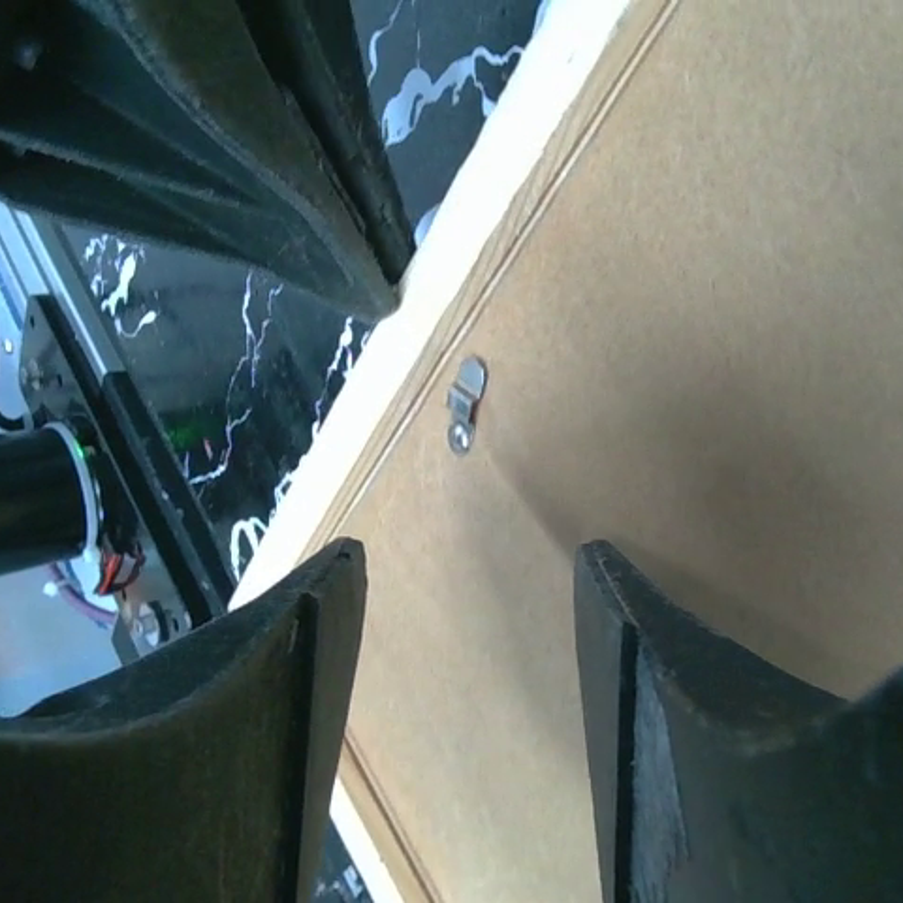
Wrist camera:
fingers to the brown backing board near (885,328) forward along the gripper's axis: 0.6 centimeters
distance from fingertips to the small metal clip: 4.2 centimeters
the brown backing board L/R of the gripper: Right
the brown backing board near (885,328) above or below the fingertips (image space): Above
